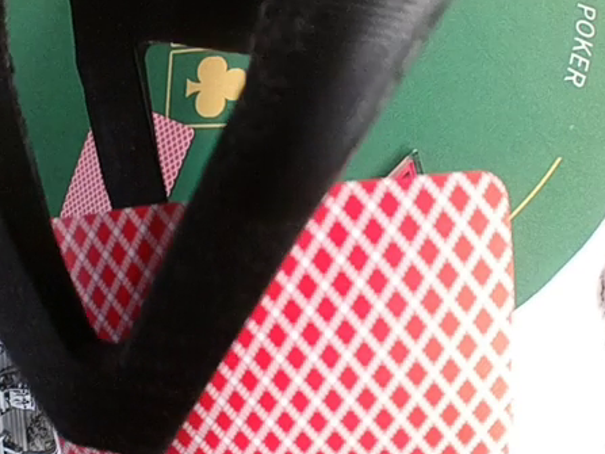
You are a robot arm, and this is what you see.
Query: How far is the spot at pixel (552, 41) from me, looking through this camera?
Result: about 19.4 centimeters
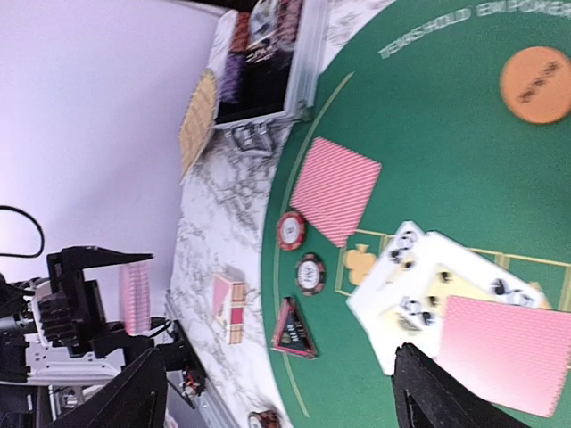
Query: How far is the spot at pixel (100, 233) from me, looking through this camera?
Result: about 64.4 centimeters
